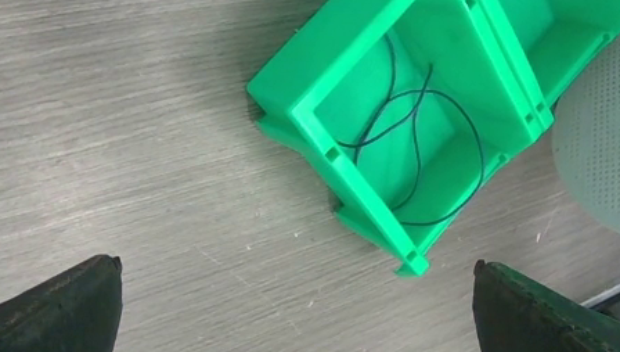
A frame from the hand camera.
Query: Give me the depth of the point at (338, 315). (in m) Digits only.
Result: 0.437
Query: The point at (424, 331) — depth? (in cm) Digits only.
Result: 49.0
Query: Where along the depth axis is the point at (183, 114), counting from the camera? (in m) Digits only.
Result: 0.337
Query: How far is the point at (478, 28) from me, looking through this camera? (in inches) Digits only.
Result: 12.8
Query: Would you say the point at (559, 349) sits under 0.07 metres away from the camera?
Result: no
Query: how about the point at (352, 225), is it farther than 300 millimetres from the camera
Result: yes
